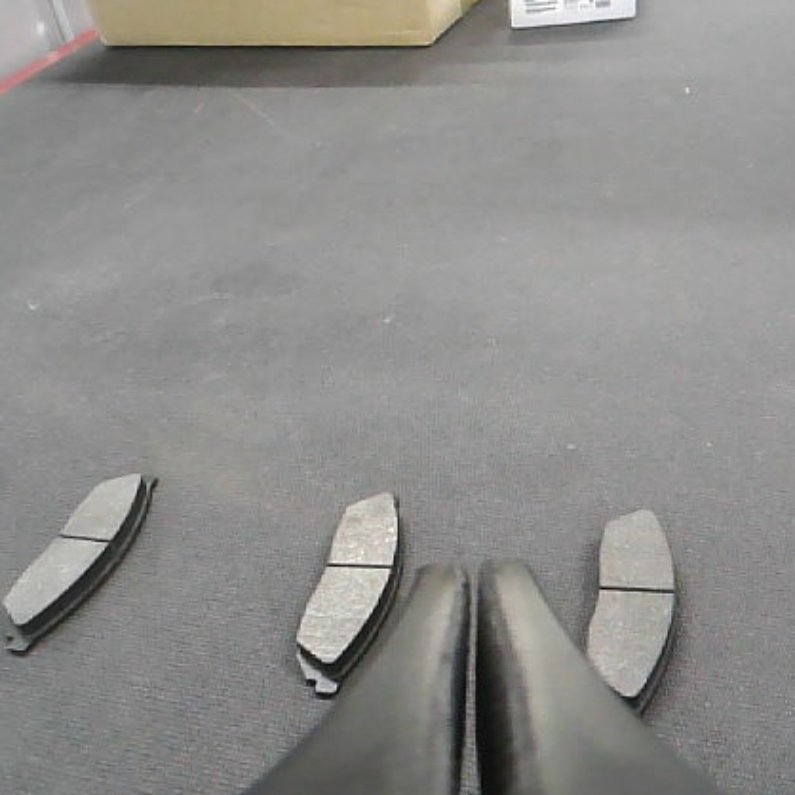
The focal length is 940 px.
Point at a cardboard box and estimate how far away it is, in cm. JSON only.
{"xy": [139, 6], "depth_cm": 114.1}
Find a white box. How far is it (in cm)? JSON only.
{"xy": [550, 6], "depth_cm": 104.5}
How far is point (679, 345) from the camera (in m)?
0.565
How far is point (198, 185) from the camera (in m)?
0.835
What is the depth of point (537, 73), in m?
0.950
